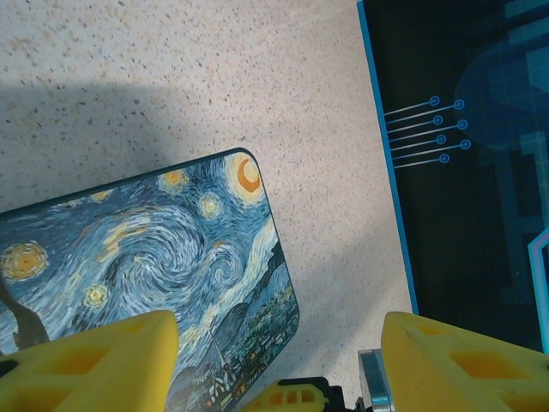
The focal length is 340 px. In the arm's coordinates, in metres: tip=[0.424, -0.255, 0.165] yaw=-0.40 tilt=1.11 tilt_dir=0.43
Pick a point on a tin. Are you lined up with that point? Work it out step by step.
Tin: at (172, 249)
Spot straight below the gripper: (60, 308)
Offset right in the image ~ 0.016 m
Offset up in the image ~ 0.029 m
Image right, in the arm's axes = (cos(yaw), sin(yaw)) = (cos(-0.40), sin(-0.40)) = (0.921, -0.389)
Image up, in the arm's axes = (-sin(yaw), cos(yaw)) = (0.389, 0.921)
Move = offset right * image right + offset up * image up = 0.016 * (0.921, -0.389) + 0.029 * (0.389, 0.921) = (0.026, 0.020) m
Goal = tip + move = (0.424, -0.255) + (0.026, 0.020) = (0.450, -0.235) m
Length of the move = sqrt(0.026**2 + 0.020**2) = 0.033 m
Lined up (within 0.02 m)? 0.033 >= 0.02, so no
